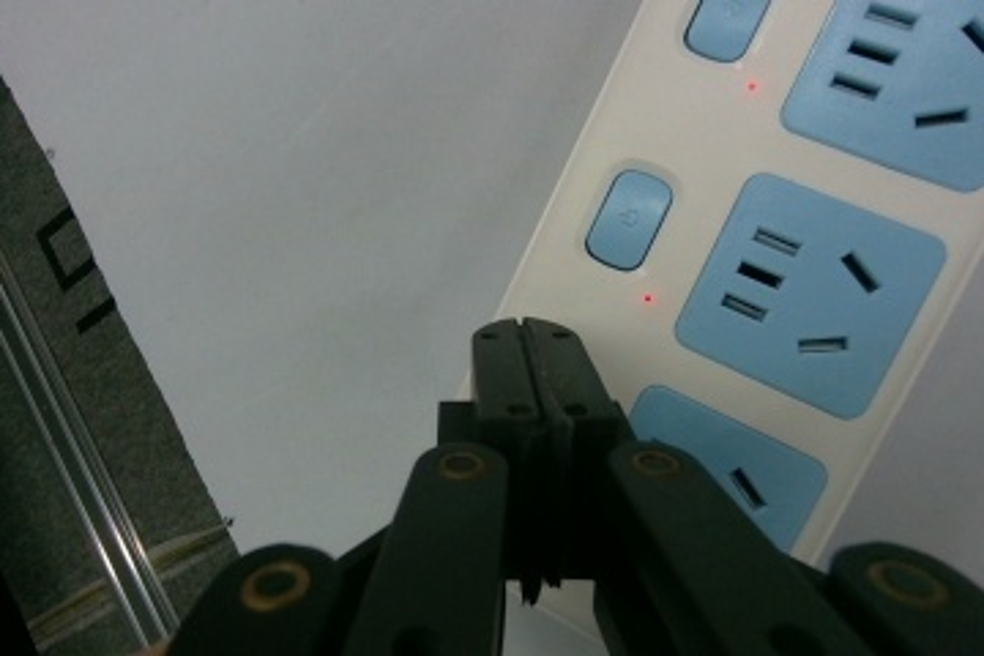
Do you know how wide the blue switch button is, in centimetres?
About 1.1 centimetres.
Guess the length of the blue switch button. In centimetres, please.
About 1.8 centimetres.
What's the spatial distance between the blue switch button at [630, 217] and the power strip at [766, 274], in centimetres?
About 2.6 centimetres.
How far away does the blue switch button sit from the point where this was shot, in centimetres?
About 11.1 centimetres.
